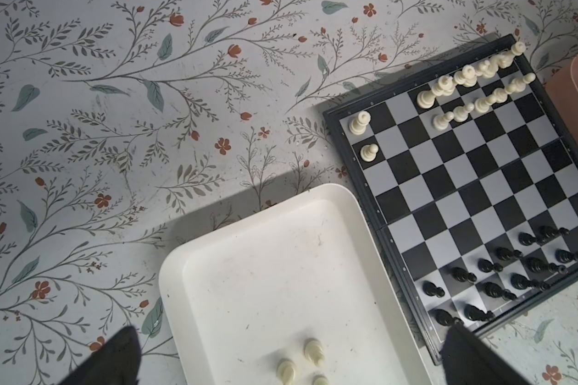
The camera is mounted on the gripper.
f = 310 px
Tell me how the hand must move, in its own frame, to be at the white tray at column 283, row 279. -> Move 0.5 centimeters left, 14.0 centimeters down and 16.3 centimeters forward.
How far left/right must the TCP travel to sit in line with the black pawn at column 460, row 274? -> 16.6 centimeters right, more or less.
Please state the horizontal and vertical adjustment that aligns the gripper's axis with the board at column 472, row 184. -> To center the board at column 472, row 184 on the tool axis, the gripper moves 19.1 centimeters right and 7.1 centimeters down.
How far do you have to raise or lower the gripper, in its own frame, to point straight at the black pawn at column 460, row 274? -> The up/down move of the end effector in its own frame that lines it up with the black pawn at column 460, row 274 is 13.3 centimeters down.
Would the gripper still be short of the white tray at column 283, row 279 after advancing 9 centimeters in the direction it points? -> yes
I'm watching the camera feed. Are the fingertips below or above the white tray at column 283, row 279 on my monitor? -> The fingertips appear below the white tray at column 283, row 279 in the picture.
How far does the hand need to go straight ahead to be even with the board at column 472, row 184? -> Around 21.5 centimeters to go.
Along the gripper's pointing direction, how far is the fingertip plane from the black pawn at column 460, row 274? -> 16.0 centimeters.
